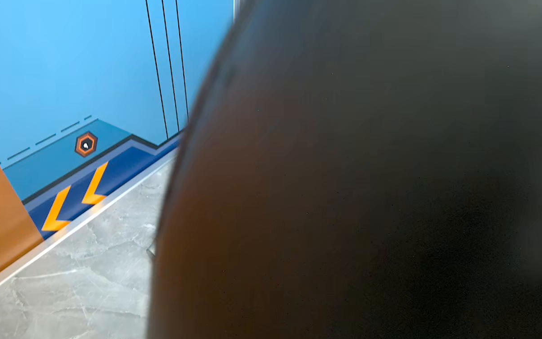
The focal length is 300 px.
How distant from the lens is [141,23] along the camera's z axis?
1.666 ft

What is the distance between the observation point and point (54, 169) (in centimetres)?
45.3

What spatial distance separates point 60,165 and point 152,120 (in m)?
0.211

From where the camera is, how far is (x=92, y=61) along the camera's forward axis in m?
0.449

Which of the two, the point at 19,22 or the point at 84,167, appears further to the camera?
the point at 84,167

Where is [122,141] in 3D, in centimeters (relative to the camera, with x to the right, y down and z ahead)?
(-30.1, -5.4, 56.0)

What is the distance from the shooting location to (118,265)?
17.64 inches

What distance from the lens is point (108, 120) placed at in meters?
0.514

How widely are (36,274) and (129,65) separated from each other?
373mm

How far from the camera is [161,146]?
2.190 ft

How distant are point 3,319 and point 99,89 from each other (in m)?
0.366

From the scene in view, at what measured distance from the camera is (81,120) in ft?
1.534

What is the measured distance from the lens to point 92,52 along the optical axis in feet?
1.458

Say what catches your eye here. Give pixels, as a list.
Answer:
- belt (386, 183)

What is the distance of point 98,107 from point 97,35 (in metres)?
0.116

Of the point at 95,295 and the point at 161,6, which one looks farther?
the point at 161,6

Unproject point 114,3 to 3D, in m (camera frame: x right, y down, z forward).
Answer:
(-0.257, -0.257, 0.450)

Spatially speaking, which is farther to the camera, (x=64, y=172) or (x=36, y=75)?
(x=64, y=172)
